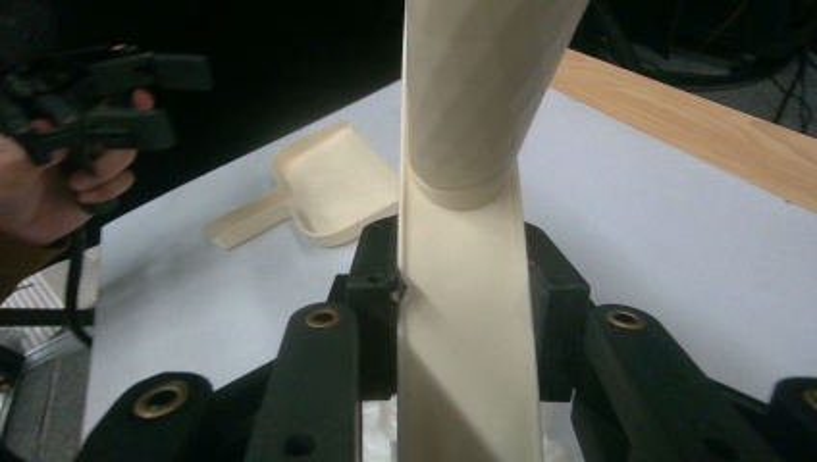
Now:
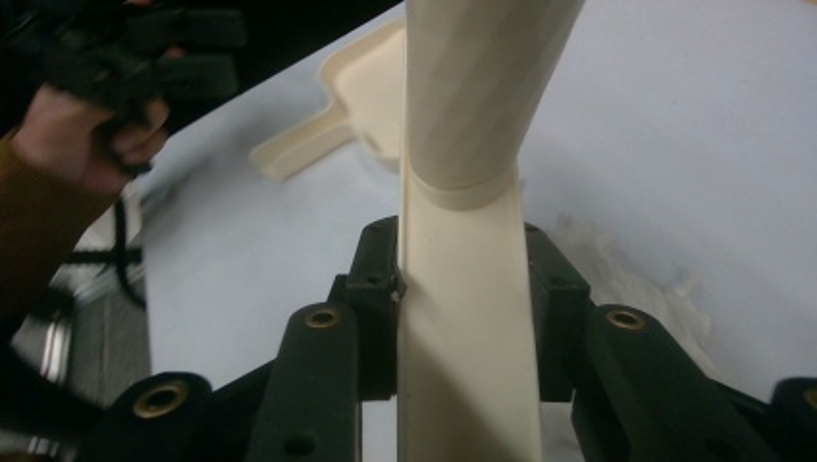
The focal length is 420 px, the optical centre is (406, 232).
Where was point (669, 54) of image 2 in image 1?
[543, 162]
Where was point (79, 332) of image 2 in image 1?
[22, 395]
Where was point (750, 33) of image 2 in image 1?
[600, 150]
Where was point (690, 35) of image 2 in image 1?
[560, 148]
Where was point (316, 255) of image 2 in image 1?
[247, 315]
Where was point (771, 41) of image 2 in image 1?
[613, 157]
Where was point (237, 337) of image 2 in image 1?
hidden
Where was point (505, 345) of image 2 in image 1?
moved
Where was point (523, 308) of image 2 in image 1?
moved
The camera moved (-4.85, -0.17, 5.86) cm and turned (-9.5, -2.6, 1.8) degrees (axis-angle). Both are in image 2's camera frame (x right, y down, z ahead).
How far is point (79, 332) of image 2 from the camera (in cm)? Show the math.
Same point in image 1: (22, 395)
Lens distortion: small
Without the rotation = (22, 395) rotated by (9.5, 2.6, -1.8) degrees = (77, 325)
Disparity in y = 325 - 332 = -7 px, too small to triangulate
Estimated depth ≈ 123.2 cm
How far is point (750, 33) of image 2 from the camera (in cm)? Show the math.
Same point in image 1: (600, 150)
Lens distortion: small
Without the rotation = (600, 150) rotated by (9.5, 2.6, -1.8) degrees = (630, 65)
Disparity in x = 630 - 750 = -120 px
Pixels from centre = 630 - 406 = 224 px
Depth = (focal length × move right - pixels from centre × move ahead) / disparity = (420 × (-4.85) - 224 × 5.86) / (-120) = (-2037 - 1312.64) / (-120) = -3349.64 / (-120) = 27.9 cm
